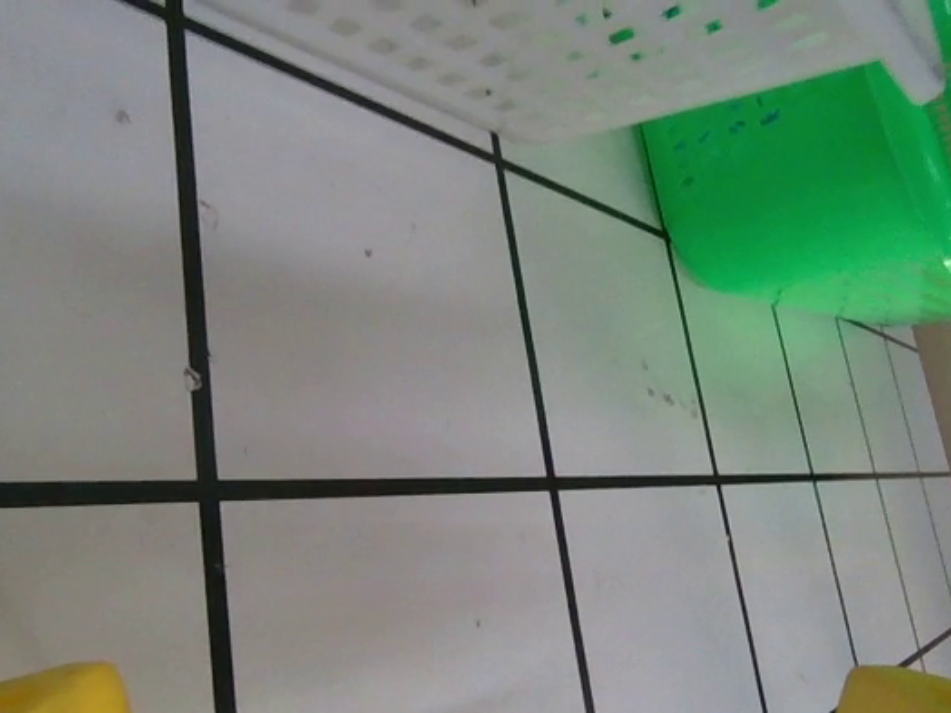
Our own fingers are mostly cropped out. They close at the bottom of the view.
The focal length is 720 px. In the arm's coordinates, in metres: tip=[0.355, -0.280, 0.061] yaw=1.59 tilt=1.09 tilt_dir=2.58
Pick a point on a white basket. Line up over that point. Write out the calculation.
White basket: pixel (536, 71)
Going straight down, the gripper lands at: (266, 704)
Gap right in the picture: about 0.030 m
Gap up in the picture: about 0.142 m
Picture right, in the arm's axes = (cos(yaw), sin(yaw)) = (cos(1.59), sin(1.59)) = (-0.019, 1.000)
Picture up, in the arm's axes = (-sin(yaw), cos(yaw)) = (-1.000, -0.019)
Move = gap right * picture right + gap up * picture up = 0.030 * (-0.019, 1.000) + 0.142 * (-1.000, -0.019) = (-0.143, 0.027) m
Goal = tip + move = (0.355, -0.280) + (-0.143, 0.027) = (0.212, -0.253) m
Length of the move = sqrt((-0.143)^2 + 0.027^2) = 0.146 m
Lined up before the move (within 0.02 m)? 0.146 >= 0.02, so no
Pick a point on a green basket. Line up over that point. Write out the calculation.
Green basket: pixel (826, 195)
Going straight down, the gripper lands at: (266, 704)
Gap right in the picture: about 0.139 m
Gap up in the picture: about 0.153 m
Picture right, in the arm's axes = (cos(yaw), sin(yaw)) = (cos(1.59), sin(1.59)) = (-0.019, 1.000)
Picture up, in the arm's axes = (-sin(yaw), cos(yaw)) = (-1.000, -0.019)
Move = gap right * picture right + gap up * picture up = 0.139 * (-0.019, 1.000) + 0.153 * (-1.000, -0.019) = (-0.156, 0.136) m
Goal = tip + move = (0.355, -0.280) + (-0.156, 0.136) = (0.199, -0.144) m
Length of the move = sqrt((-0.156)^2 + 0.136^2) = 0.207 m
Lined up before the move (within 0.02 m)? 0.207 >= 0.02, so no
